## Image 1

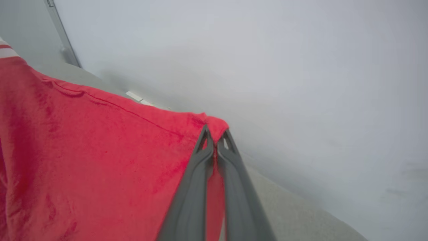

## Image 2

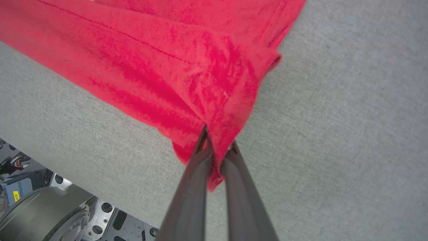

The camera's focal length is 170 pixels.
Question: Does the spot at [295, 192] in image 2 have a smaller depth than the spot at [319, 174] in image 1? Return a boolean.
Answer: true

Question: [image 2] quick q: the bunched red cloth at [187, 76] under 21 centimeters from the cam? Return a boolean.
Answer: true

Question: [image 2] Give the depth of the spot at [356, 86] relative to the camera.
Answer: 12.9 centimeters

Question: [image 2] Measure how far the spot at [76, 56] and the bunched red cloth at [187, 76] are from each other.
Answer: 9.9 centimeters

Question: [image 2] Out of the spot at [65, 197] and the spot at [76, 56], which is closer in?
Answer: the spot at [76, 56]

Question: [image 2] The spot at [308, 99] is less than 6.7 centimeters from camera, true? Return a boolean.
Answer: false

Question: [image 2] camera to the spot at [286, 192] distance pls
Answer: 14.5 centimeters

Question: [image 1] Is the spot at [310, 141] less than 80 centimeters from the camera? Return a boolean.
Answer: true

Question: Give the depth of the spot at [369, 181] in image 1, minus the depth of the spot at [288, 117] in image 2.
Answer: 28.7 centimeters

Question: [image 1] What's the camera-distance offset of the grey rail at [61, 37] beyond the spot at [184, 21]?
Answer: 37.0 centimeters

